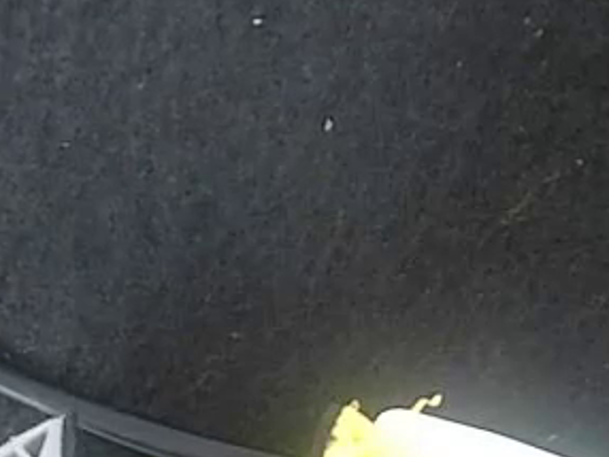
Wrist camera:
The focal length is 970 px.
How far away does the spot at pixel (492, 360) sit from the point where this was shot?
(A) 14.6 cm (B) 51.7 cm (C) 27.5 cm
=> A
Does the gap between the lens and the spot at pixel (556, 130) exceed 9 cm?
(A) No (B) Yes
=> B
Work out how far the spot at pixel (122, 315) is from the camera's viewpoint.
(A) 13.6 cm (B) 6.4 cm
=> A
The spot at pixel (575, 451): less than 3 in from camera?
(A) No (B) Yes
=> A
